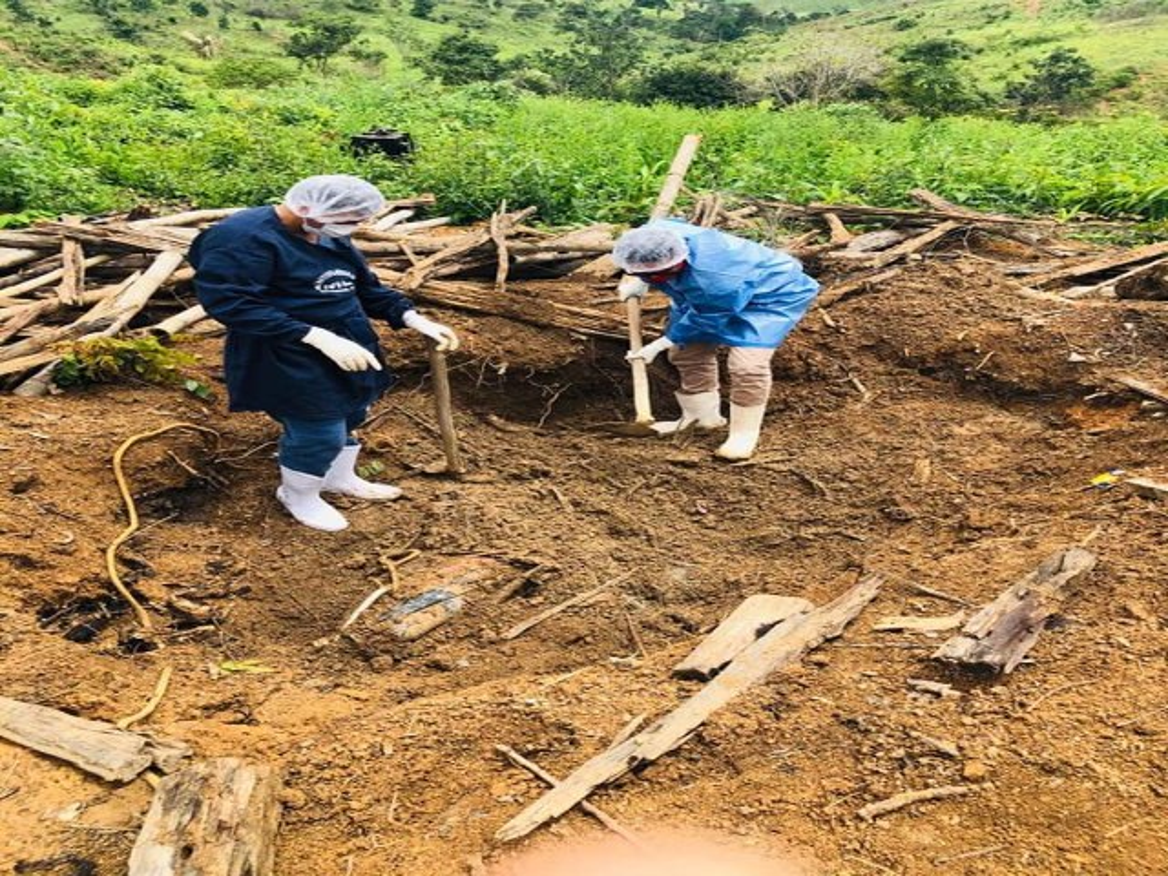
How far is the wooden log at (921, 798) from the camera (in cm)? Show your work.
Endpoints: (857, 816), (970, 785)
Actual size ≈ 29.6 cm
Size in pixels = √((970 − 857)² + (816 − 785)²) = 117 px
Focal length ≈ 960 px
Distance from the camera = focal length × actual size / size in pixels = 960 × 29.6 / 117 = 242.9 cm
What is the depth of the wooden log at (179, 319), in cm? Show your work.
Endpoints: (151, 335), (203, 309)
Actual size ≈ 35.3 cm
Size in pixels = √((203 − 151)² + (335 − 309)²) = 58 px
Distance from the camera = focal length × actual size / size in pixels = 960 × 35.3 / 58 = 584.3 cm
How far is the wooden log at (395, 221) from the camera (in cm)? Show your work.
Endpoints: (372, 229), (414, 209)
Actual size ≈ 38.9 cm
Size in pixels = √((414 − 372)² + (229 − 209)²) = 47 px
Distance from the camera = focal length × actual size / size in pixels = 960 × 38.9 / 47 = 794.6 cm
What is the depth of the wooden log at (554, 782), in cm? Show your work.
Endpoints: (495, 744), (628, 835)
Actual size ≈ 43.5 cm
Size in pixels = √((628 − 495)² + (835 − 744)²) = 161 px
Distance from the camera = focal length × actual size / size in pixels = 960 × 43.5 / 161 = 259.4 cm
